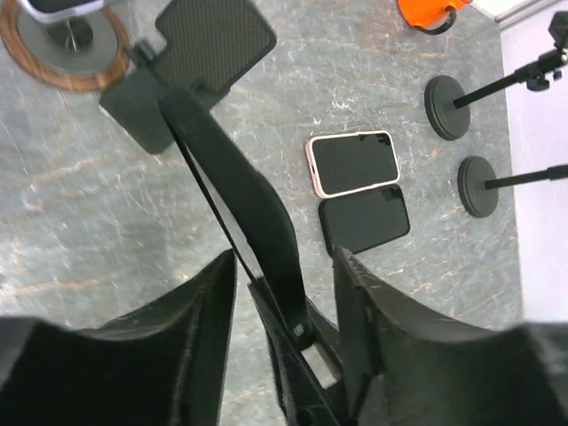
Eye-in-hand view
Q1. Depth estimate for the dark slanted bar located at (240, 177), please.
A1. 11.3 centimeters

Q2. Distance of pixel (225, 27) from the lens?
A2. 24.3 centimeters

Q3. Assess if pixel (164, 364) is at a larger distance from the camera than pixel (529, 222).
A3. No

